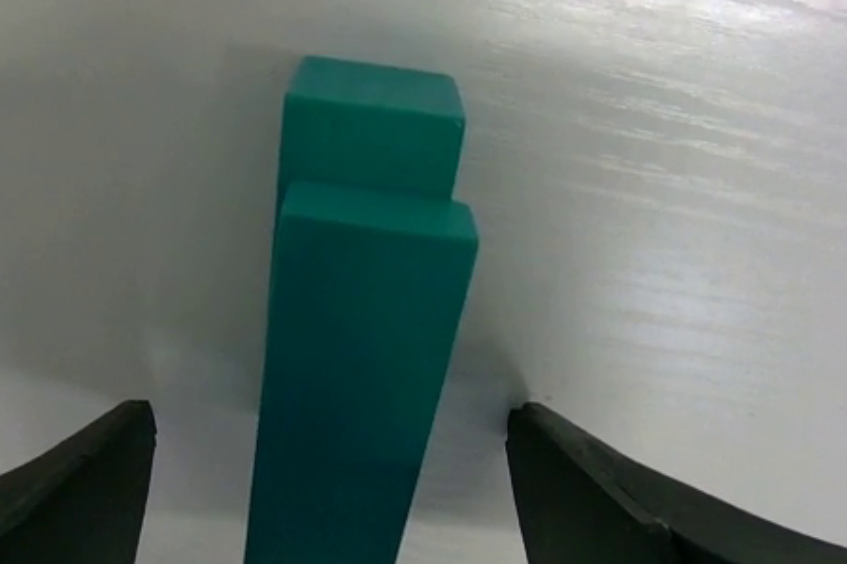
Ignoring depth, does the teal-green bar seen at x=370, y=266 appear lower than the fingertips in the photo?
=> no
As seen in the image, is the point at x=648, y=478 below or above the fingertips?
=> below
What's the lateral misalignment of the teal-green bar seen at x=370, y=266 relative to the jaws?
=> 6mm right
